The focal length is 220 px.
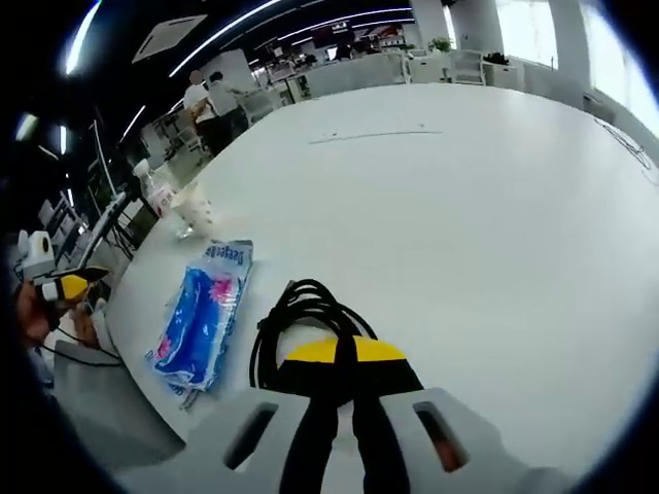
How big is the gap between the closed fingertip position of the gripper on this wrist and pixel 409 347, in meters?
0.053

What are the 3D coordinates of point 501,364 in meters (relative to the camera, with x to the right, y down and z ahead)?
(0.124, 0.095, 0.111)

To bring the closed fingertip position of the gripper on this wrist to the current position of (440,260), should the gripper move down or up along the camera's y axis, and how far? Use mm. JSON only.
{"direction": "up", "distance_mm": 37}

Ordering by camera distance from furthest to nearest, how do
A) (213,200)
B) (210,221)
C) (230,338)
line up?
(213,200) → (210,221) → (230,338)

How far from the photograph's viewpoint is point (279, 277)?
22.7 centimetres

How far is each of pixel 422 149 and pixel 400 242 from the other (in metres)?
0.205

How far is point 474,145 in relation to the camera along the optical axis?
0.993 ft

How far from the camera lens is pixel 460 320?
148mm

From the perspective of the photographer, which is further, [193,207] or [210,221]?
[210,221]

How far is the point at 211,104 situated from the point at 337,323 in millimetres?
2981

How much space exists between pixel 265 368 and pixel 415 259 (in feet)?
0.545

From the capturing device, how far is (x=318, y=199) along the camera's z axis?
302 millimetres

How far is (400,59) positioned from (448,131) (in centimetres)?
241.0

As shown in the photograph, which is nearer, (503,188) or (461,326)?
(461,326)

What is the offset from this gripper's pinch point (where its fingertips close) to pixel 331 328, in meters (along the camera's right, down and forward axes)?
(-0.018, 0.018, 0.046)

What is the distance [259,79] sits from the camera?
9.711 feet

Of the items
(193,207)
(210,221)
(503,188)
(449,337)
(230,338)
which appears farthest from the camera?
(210,221)

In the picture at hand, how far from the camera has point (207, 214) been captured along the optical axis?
1.017 ft

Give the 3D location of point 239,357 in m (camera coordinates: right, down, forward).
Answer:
(-0.097, 0.113, 0.173)

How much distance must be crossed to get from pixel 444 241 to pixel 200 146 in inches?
202.17

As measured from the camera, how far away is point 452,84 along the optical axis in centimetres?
66.0

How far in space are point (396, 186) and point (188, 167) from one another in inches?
197.32

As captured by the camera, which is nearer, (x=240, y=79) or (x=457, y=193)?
(x=457, y=193)

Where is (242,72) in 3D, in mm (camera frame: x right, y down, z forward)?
(-1849, -3222, 2910)

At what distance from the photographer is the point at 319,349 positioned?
88mm

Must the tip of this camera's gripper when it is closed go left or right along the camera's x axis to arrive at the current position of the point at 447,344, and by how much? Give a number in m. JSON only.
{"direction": "right", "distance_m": 0.072}

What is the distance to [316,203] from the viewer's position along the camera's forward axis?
0.970 feet
